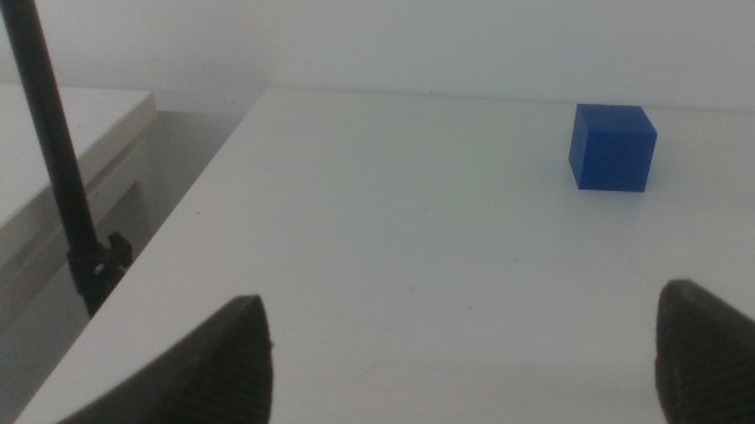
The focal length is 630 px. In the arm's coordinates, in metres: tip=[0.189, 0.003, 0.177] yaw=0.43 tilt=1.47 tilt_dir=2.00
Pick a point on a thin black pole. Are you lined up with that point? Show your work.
Thin black pole: at (20, 10)
Spot straight below the gripper: below the picture
Gap right in the picture ≈ -0.259 m
Gap up in the picture ≈ 0.295 m
Picture right, in the arm's axes = (cos(yaw), sin(yaw)) = (cos(0.43), sin(0.43)) = (0.909, 0.417)
Picture up, in the arm's axes = (-sin(yaw), cos(yaw)) = (-0.417, 0.909)
Move = gap right * picture right + gap up * picture up = -0.259 * (0.909, 0.417) + 0.295 * (-0.417, 0.909) = (-0.358, 0.160) m
New position = tip + move = (0.189, 0.003) + (-0.358, 0.160) = (-0.169, 0.163) m
Distance to move = sqrt((-0.358)^2 + 0.160^2) = 0.392 m
Lined up (within 0.02 m)? 0.392 >= 0.02, so no
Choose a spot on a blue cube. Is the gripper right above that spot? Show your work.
Blue cube: at (615, 135)
Spot straight below the gripper: below the picture
Gap right in the picture ≈ 0.122 m
Gap up in the picture ≈ 0.328 m
Picture right, in the arm's axes = (cos(yaw), sin(yaw)) = (cos(0.43), sin(0.43)) = (0.909, 0.417)
Picture up, in the arm's axes = (-sin(yaw), cos(yaw)) = (-0.417, 0.909)
Move = gap right * picture right + gap up * picture up = 0.122 * (0.909, 0.417) + 0.328 * (-0.417, 0.909) = (-0.026, 0.349) m
New position = tip + move = (0.189, 0.003) + (-0.026, 0.349) = (0.163, 0.352) m
Distance to move = sqrt((-0.026)^2 + 0.349^2) = 0.350 m
Lined up (within 0.02 m)? 0.350 >= 0.02, so no
